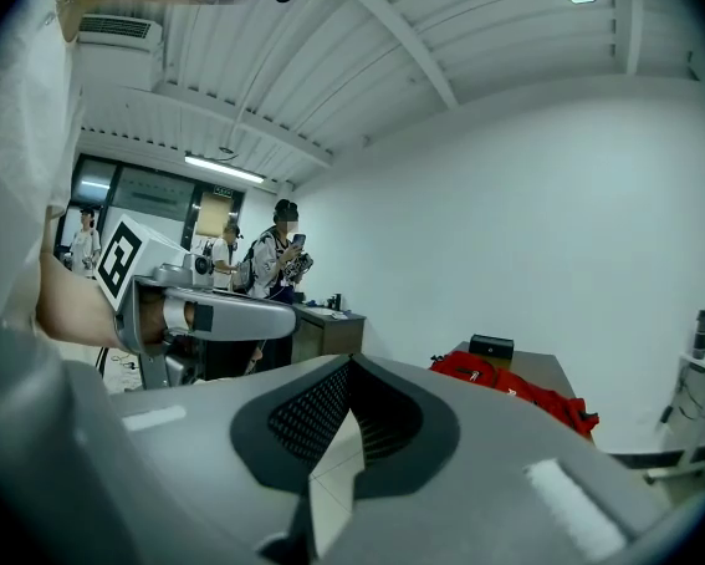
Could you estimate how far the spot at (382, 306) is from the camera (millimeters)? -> approximately 1690 mm
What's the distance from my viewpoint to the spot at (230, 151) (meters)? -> approximately 1.943 m
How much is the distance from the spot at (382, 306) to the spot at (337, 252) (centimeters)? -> approximately 90.9 cm
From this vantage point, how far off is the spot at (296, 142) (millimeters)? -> approximately 2087 mm
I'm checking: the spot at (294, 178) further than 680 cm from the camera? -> no
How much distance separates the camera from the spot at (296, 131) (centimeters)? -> approximately 199.7 cm
